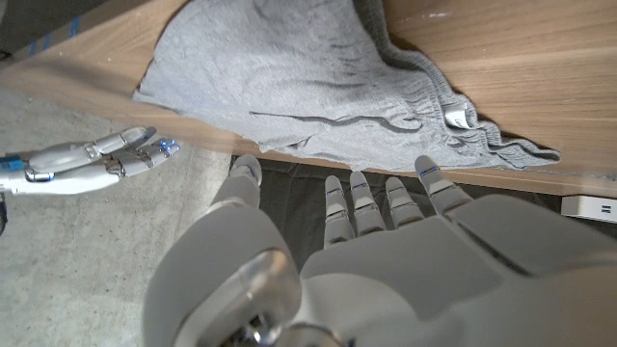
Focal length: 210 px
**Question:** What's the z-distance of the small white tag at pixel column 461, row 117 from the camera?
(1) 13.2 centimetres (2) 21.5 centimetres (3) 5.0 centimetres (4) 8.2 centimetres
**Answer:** (2) 21.5 centimetres

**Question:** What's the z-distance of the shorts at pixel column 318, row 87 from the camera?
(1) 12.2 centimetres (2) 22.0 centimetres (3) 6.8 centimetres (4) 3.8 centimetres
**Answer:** (2) 22.0 centimetres

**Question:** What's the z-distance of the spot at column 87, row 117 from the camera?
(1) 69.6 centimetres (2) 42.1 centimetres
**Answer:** (1) 69.6 centimetres

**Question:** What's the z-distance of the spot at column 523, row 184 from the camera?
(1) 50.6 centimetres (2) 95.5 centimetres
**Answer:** (1) 50.6 centimetres

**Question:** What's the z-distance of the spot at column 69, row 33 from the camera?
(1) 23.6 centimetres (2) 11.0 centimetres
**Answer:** (1) 23.6 centimetres

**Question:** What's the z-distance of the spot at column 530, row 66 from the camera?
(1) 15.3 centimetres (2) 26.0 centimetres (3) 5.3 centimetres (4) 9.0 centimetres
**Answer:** (1) 15.3 centimetres

